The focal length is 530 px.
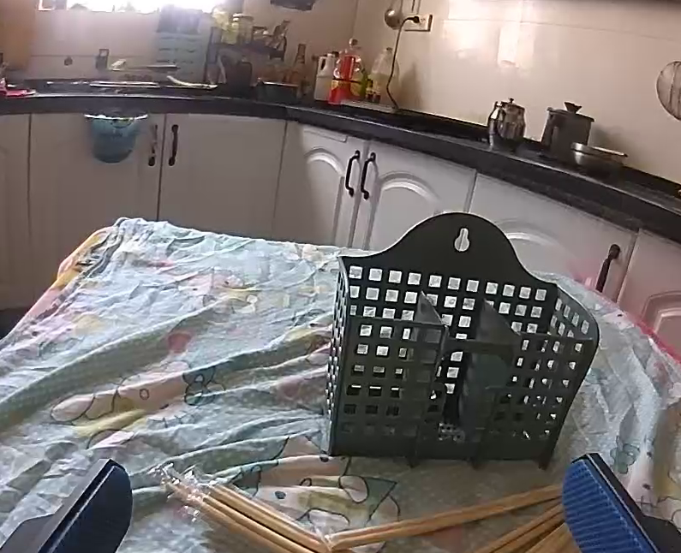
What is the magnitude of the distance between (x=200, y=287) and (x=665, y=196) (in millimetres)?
1061

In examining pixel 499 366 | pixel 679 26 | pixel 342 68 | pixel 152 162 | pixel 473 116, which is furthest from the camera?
pixel 342 68

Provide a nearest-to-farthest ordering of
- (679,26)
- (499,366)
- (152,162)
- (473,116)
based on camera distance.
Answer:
1. (499,366)
2. (679,26)
3. (152,162)
4. (473,116)

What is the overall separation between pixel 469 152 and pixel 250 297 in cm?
68.7

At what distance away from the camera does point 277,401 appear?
0.395m

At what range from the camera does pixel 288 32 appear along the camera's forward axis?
208.6 cm

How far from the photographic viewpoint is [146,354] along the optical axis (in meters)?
0.418

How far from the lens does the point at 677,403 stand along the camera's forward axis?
0.454 m

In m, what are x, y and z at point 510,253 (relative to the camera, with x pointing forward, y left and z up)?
(0.382, -0.127, 0.018)

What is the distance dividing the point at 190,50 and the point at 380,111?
38.87 inches

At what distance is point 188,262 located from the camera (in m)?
0.635

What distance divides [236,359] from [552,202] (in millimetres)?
731

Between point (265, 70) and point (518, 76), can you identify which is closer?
point (518, 76)

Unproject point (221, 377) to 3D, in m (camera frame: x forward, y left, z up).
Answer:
(0.409, 0.095, -0.080)

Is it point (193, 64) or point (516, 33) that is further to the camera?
point (193, 64)

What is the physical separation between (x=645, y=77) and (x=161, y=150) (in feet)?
4.627

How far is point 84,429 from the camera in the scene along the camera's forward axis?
1.047ft

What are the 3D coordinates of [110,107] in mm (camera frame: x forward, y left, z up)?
(1358, 649, 495)

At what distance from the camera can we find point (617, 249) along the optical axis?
82.1 cm

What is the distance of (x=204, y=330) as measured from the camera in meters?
0.480

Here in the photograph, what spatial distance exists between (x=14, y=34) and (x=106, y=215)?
85.3 centimetres

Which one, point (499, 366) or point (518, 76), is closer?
point (499, 366)

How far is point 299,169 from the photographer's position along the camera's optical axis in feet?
5.468
